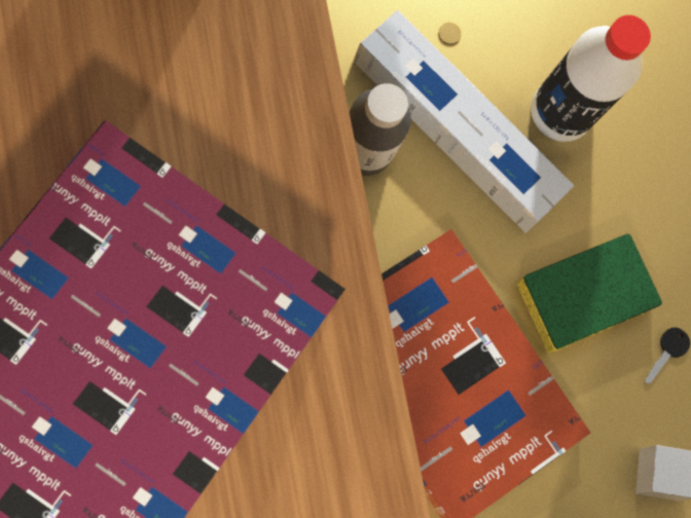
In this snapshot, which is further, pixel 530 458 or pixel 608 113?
pixel 608 113

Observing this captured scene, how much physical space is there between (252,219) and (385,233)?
0.381 meters

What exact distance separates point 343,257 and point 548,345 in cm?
39.9

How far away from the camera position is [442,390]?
0.960 meters

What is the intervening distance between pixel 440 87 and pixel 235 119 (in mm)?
387

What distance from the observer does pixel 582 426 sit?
97.0 cm

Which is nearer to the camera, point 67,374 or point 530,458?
point 67,374

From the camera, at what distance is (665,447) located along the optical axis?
959 mm

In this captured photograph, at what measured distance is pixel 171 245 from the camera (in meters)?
0.593

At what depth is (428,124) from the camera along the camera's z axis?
3.319ft

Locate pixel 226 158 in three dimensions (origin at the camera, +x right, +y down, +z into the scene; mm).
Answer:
(-60, -51, 636)

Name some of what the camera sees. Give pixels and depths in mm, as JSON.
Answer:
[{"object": "sponge", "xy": [588, 293], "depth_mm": 989}, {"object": "cube", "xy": [667, 473], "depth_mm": 954}, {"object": "bottle", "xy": [379, 126], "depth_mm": 926}]

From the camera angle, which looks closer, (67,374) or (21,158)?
(67,374)

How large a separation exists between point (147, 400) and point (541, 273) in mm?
484

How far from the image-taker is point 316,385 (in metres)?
0.616

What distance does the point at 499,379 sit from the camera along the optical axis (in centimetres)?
96.9

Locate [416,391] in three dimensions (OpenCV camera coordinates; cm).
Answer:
(5.5, 10.1, 95.7)

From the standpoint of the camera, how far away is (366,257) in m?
0.635
